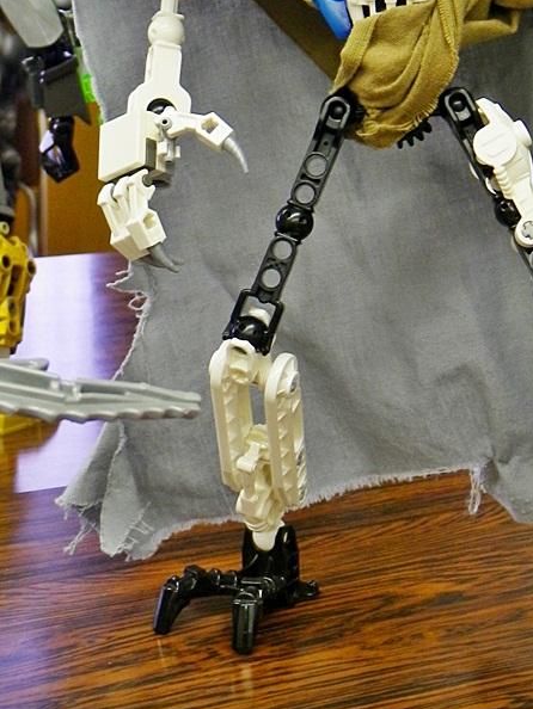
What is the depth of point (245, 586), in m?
0.457
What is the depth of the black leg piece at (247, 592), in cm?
47.1
